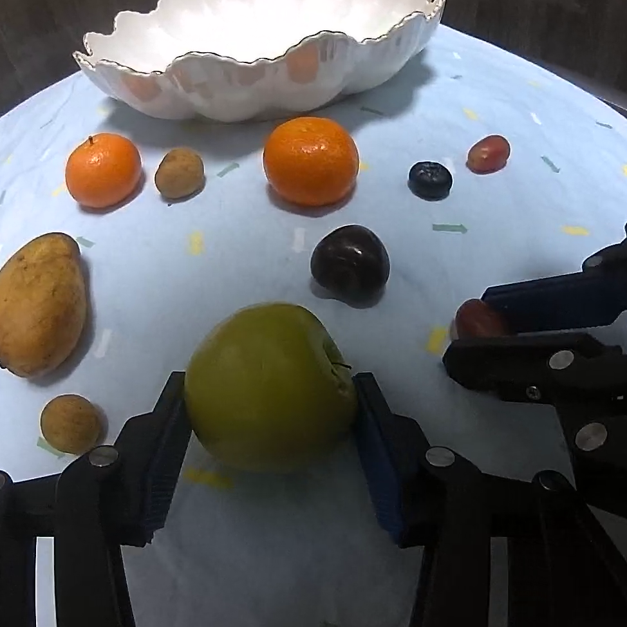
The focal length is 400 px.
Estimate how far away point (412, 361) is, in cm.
12.9
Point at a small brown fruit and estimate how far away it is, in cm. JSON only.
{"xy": [180, 174], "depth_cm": 19.6}
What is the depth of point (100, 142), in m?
0.198
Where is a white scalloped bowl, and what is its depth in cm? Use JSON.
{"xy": [219, 72], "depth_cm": 17.2}
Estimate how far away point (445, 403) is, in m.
0.117
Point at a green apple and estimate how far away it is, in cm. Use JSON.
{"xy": [270, 389], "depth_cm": 8.6}
